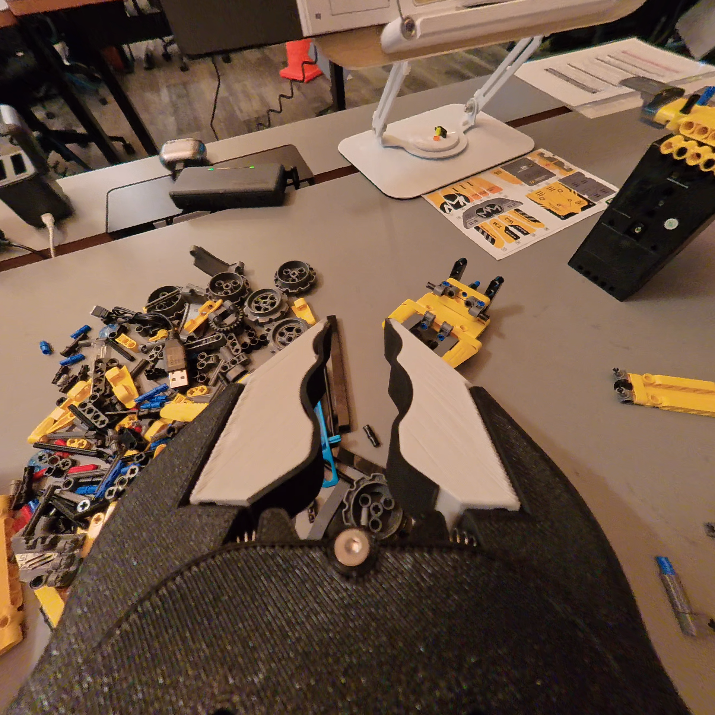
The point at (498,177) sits 37 cm from the camera.
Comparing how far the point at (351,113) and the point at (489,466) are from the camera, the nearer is the point at (489,466).
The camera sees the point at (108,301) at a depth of 29 cm.
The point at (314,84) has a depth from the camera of 240 cm.
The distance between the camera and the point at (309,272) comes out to 28 cm.
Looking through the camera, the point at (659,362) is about 23 cm away.
